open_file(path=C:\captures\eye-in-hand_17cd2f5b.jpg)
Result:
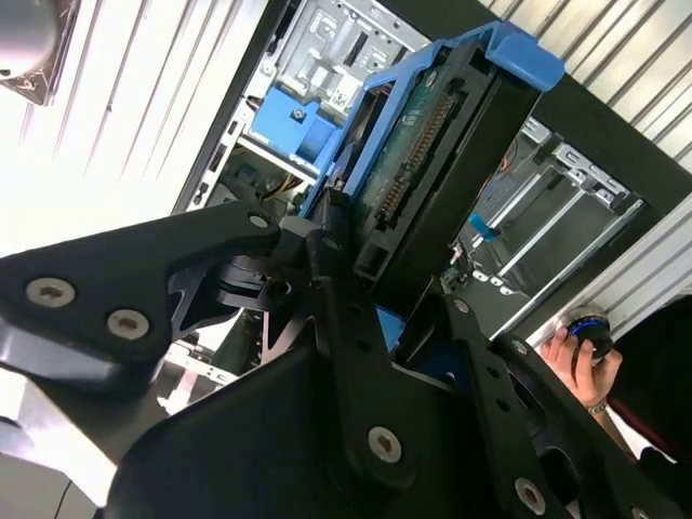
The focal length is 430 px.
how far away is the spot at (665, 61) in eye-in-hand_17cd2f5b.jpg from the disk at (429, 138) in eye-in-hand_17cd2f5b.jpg Around 505 millimetres.
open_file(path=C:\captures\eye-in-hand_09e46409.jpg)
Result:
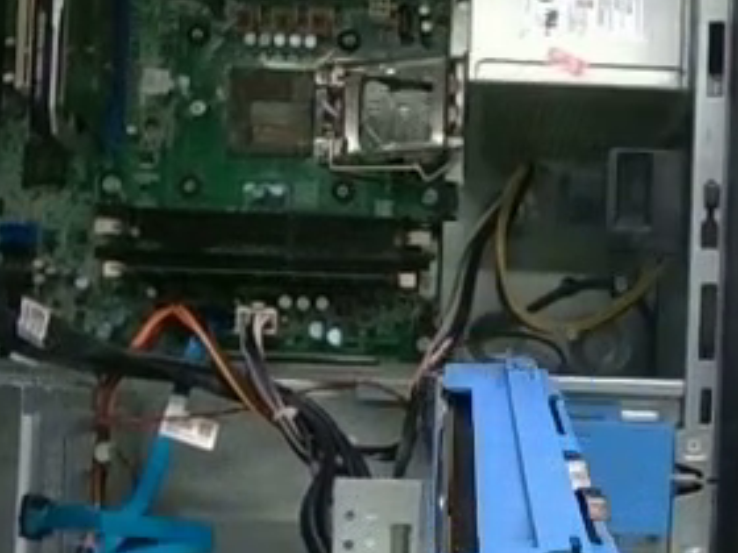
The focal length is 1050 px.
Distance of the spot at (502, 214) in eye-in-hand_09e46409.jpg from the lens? Around 491 millimetres.
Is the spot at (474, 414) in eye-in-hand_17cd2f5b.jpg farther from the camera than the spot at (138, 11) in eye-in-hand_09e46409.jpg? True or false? False.
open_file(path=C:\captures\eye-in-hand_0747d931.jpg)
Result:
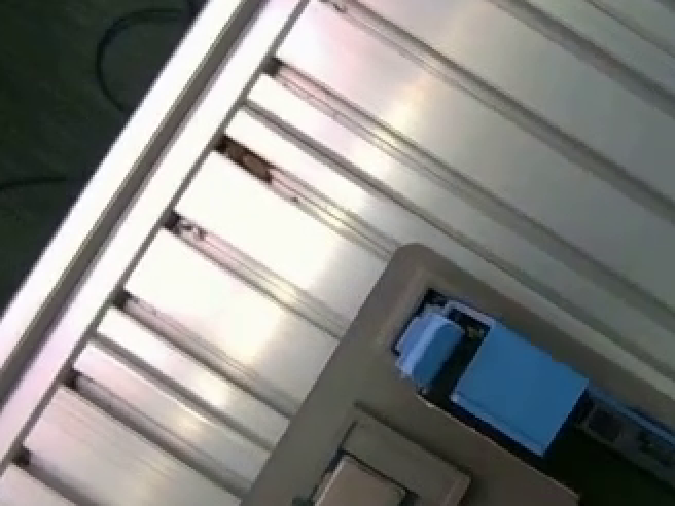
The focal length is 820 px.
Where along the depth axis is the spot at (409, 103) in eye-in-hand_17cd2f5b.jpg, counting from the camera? Around 148 millimetres.
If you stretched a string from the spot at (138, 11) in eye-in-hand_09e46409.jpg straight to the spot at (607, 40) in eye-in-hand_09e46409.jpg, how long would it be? Around 260 millimetres.
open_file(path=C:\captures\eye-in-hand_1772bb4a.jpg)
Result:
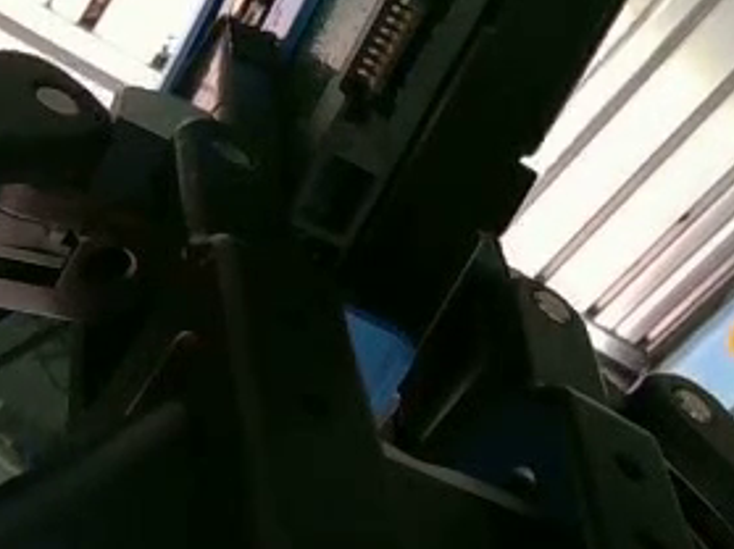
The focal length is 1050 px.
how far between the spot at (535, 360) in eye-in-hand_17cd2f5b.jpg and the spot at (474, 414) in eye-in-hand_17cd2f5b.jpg Around 46 millimetres.
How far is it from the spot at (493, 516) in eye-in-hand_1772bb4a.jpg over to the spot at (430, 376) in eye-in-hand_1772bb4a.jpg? Around 38 millimetres.
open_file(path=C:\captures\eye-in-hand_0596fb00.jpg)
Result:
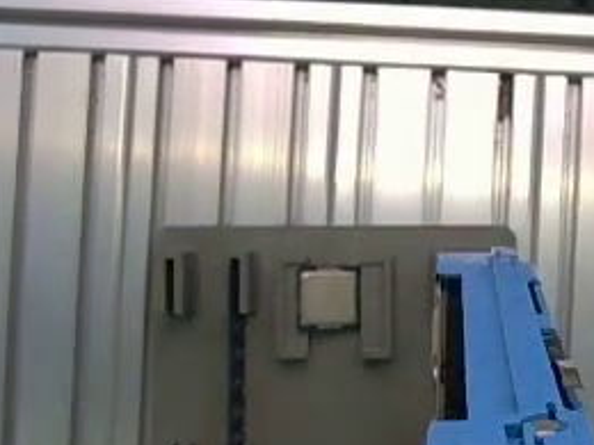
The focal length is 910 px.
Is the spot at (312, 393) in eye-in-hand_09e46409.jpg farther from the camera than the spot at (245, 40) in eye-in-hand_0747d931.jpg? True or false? True.
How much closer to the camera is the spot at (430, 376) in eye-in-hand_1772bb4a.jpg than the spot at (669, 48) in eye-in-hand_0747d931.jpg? 216 millimetres.
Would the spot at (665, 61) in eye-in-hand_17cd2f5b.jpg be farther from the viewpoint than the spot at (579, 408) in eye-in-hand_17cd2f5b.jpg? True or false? True.
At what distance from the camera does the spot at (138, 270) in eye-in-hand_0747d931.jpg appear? Around 363 millimetres.
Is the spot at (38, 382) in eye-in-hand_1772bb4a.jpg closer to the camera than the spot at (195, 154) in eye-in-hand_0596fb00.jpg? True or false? False.
